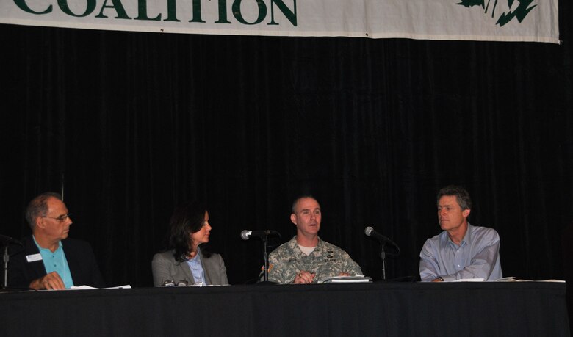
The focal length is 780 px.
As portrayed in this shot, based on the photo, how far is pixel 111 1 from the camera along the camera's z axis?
17.2ft

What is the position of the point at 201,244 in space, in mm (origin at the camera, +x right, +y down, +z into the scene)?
(-549, 490, 5047)

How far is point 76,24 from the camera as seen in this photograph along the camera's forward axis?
514cm

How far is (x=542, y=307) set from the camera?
354 cm

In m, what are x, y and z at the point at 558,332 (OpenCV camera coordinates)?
(1.24, 0.75, 3.55)

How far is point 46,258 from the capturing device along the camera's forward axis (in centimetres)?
436

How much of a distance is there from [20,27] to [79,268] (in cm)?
184

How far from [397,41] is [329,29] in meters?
0.69

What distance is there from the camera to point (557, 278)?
611 cm

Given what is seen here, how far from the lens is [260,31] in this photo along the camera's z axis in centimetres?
549

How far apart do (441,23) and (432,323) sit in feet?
10.1

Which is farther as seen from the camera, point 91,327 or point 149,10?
point 149,10

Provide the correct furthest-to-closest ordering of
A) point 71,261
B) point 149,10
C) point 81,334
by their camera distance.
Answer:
point 149,10 > point 71,261 > point 81,334

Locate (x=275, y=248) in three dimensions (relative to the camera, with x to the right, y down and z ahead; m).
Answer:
(-0.07, 0.56, 5.46)

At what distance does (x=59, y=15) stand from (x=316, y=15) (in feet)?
5.86

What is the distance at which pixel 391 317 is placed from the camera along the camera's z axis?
340cm

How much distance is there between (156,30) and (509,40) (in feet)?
8.65

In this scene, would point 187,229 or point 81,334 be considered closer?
point 81,334

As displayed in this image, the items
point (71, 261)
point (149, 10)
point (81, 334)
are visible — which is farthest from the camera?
point (149, 10)

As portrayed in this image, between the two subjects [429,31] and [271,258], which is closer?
[271,258]

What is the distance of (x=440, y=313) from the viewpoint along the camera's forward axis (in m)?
3.43

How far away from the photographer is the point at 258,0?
5543 mm

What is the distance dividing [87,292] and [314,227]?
6.95 ft
